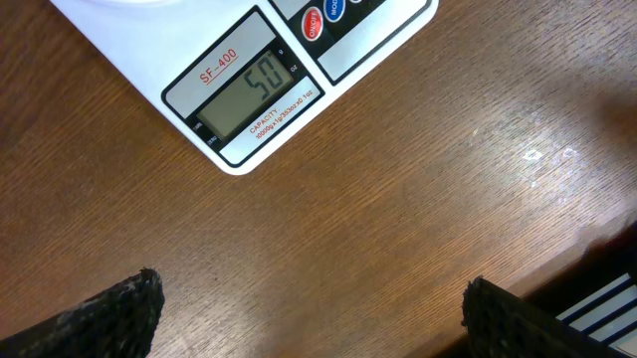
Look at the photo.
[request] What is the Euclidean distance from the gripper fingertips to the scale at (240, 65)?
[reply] roughly 12.4 centimeters
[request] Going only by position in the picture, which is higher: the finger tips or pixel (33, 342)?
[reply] the finger tips
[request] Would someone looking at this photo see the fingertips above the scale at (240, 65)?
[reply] no
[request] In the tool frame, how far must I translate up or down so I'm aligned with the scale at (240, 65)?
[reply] 5.2 centimeters up
